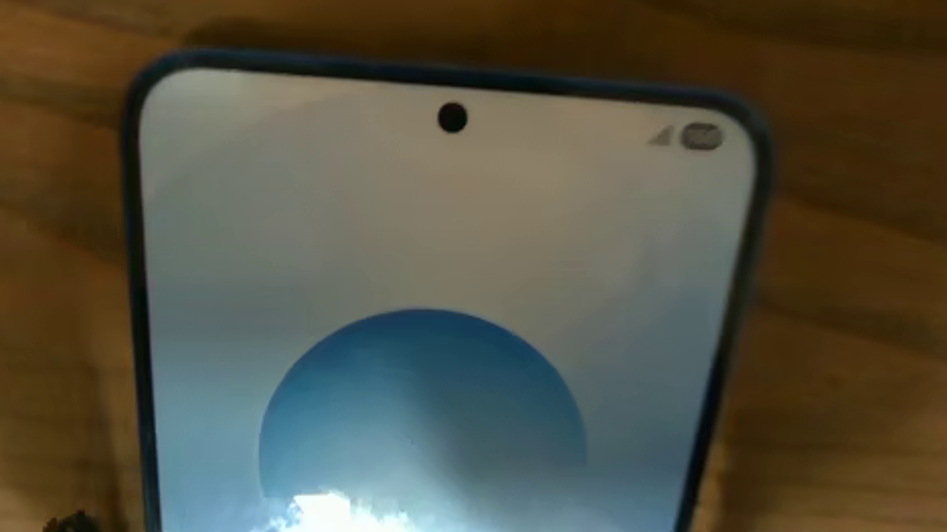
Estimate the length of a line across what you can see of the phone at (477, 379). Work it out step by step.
Actual size: about 7.9 cm
Opposite edges: (138, 379), (721, 379)
Apparent size = 721 - 138 = 583 px
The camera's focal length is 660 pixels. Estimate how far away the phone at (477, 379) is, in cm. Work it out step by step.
Depth = focal length * actual size / apparent size = 660 * 7.9 / 583 = 8.9 cm
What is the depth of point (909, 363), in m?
0.093
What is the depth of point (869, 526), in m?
0.101
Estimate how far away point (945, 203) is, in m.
0.086
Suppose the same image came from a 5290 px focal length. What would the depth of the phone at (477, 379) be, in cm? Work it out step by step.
Depth = focal length * actual size / apparent size = 5290 * 7.9 / 583 = 71.7 cm
